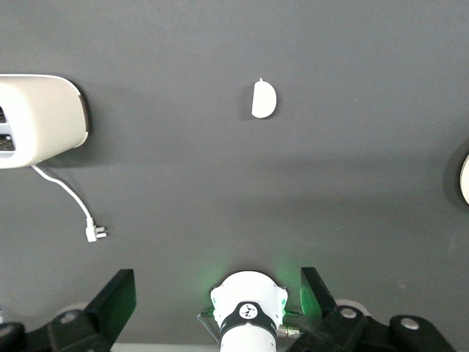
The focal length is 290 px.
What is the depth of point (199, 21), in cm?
49.0
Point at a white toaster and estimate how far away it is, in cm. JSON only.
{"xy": [41, 118], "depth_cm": 42.7}
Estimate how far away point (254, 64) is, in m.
0.513
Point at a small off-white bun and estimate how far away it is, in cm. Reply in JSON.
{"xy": [262, 99], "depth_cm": 50.8}
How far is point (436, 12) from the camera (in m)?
0.468
